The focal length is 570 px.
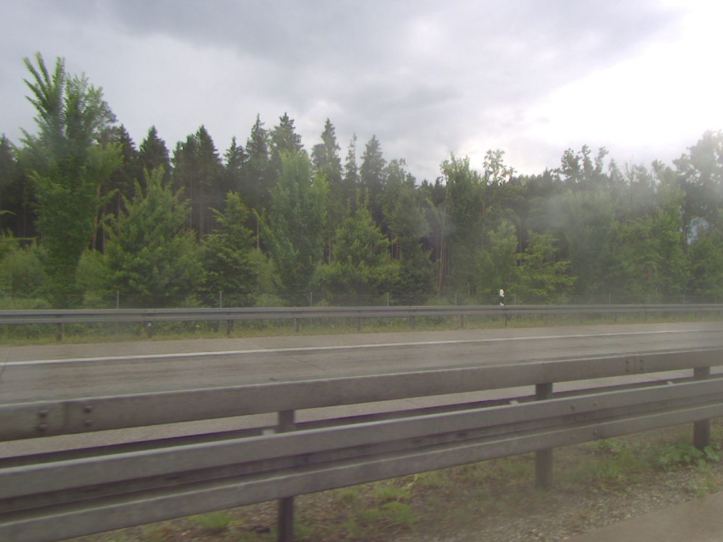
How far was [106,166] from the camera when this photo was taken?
16945mm

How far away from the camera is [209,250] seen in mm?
18556

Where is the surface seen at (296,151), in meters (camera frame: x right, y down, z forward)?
(-2.22, -3.98, 19.78)

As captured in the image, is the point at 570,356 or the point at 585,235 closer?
the point at 570,356

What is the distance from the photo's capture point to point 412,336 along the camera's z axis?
14.9 meters

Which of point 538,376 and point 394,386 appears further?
point 538,376

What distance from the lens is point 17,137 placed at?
16581mm

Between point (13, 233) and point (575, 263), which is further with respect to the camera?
point (575, 263)

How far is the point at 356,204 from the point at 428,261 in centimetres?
370

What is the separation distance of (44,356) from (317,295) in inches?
424

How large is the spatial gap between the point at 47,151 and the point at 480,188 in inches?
601

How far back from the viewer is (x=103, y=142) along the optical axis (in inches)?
646

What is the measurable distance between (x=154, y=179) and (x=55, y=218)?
9.57ft

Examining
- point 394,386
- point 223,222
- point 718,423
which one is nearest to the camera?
point 394,386

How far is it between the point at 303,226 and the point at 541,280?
1196 cm

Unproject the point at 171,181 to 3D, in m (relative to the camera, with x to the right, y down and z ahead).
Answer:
(-5.85, -2.66, 17.80)

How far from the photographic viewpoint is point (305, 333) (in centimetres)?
1552

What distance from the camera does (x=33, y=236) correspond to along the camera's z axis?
16.5 metres

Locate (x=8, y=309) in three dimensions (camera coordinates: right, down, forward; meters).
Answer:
(-7.95, 0.84, 13.14)

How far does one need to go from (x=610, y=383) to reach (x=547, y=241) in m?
22.4

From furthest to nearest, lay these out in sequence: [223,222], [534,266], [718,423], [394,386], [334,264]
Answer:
[534,266], [334,264], [223,222], [718,423], [394,386]

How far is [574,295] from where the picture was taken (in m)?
26.9

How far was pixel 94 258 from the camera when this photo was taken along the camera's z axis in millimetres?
17190
